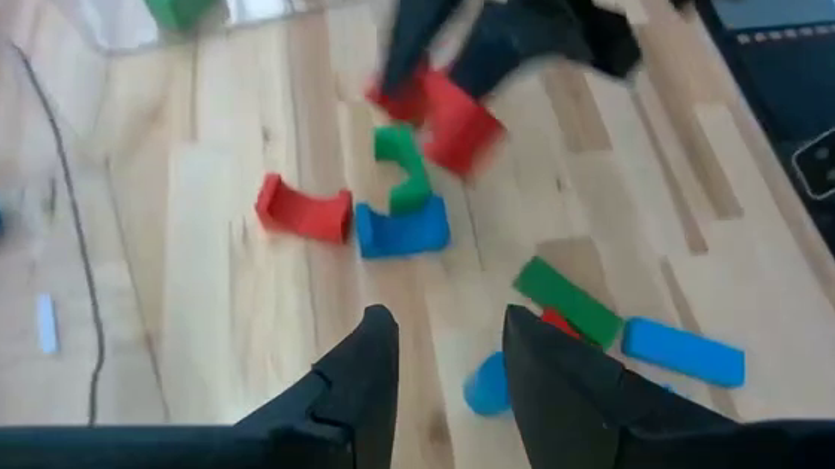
The fingertips will meet the blue cylinder after a gripper-frame move of 3.7 cm right, 11.6 cm down and 14.0 cm forward.
Taken left-right from the claw, the blue block is located 1.4 cm left.
The arm's lateral step to align the jaws with the blue bar at pixel [683, 347] is 17.3 cm right.
The left/right gap between the gripper fingers and the red arch measures 8.4 cm left.
Moving straight along its axis, the tool tip reaches the level of the blue block after 22.8 cm.
The side offset from the fingertips to the green bar at pixel [566, 304] works out to 9.8 cm right.
The blue bar at pixel [683, 347] lies ahead of the gripper tips, along the gripper axis, by 17.9 cm.
